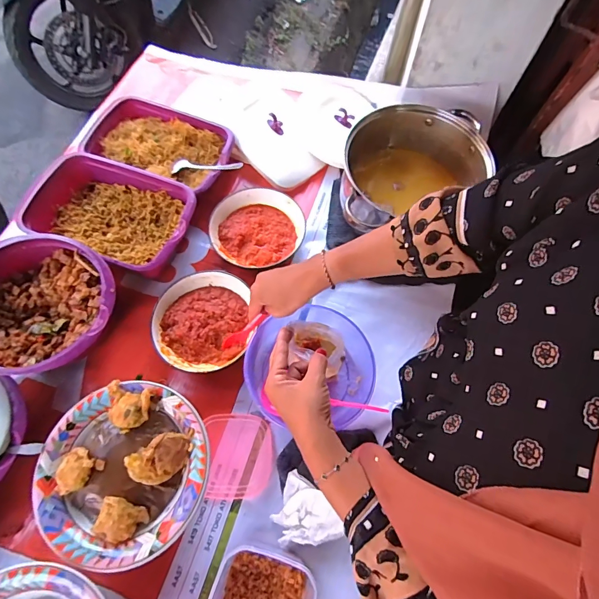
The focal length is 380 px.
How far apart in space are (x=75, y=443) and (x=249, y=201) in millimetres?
487

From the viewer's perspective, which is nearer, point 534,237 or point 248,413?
point 534,237

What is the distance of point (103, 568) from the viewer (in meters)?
0.451

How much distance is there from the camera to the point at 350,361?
64.6cm

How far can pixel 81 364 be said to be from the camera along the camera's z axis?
0.622 m

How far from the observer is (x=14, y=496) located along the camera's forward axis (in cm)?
55.1

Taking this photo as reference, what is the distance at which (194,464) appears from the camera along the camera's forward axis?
504 mm

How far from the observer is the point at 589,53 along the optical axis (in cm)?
57.8

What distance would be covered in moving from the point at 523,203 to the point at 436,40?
49.5cm

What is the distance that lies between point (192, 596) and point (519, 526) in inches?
18.98

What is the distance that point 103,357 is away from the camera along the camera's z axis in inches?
25.01

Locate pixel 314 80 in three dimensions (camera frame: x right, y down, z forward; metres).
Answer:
(0.034, -0.492, 0.859)

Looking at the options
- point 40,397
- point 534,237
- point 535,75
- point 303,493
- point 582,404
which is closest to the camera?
point 582,404

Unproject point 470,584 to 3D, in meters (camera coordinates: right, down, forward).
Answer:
(0.098, 0.164, 0.219)

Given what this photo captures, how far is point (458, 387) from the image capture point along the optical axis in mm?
312

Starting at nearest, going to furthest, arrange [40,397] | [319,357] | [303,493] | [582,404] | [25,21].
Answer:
[582,404]
[319,357]
[303,493]
[40,397]
[25,21]

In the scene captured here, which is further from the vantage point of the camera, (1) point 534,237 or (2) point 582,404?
(1) point 534,237

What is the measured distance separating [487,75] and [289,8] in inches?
81.05

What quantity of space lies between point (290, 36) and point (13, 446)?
240.5cm

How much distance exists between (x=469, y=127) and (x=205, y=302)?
55.1cm

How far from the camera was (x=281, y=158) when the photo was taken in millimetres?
776

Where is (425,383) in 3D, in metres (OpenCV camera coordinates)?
(0.136, 0.091, 0.413)

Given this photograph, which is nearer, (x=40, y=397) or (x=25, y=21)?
(x=40, y=397)
